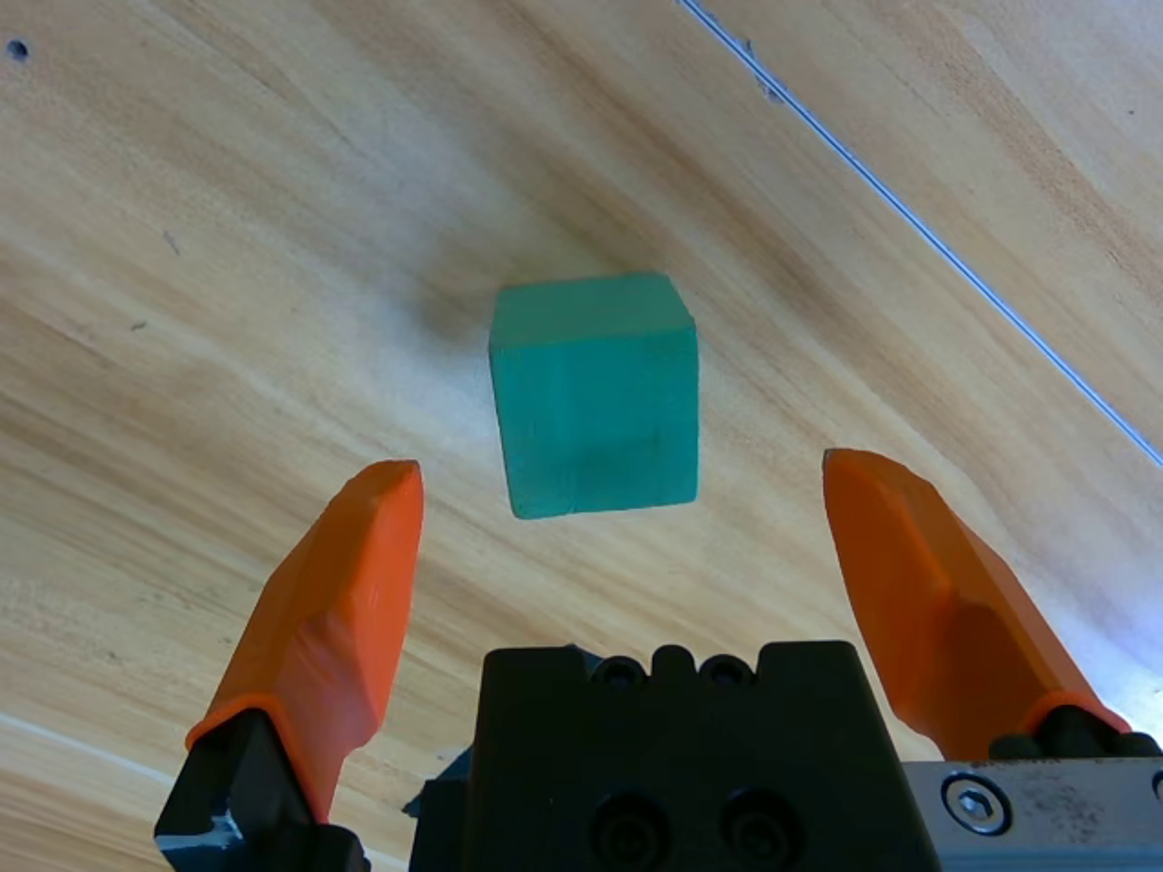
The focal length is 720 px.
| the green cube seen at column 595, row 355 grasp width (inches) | 1.6 |
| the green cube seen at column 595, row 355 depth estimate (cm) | 13.8 |
